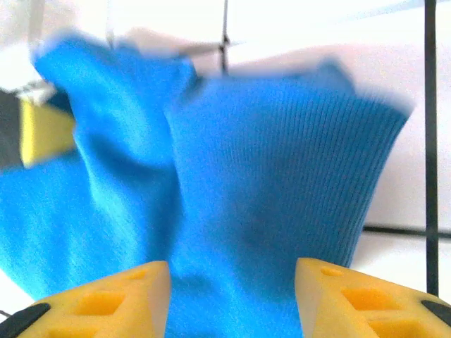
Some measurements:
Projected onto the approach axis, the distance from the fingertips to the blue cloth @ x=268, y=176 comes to 3.7 centimetres.
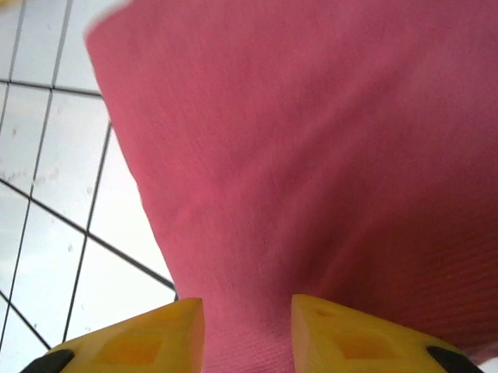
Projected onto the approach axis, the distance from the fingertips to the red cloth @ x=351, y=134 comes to 5.5 centimetres.
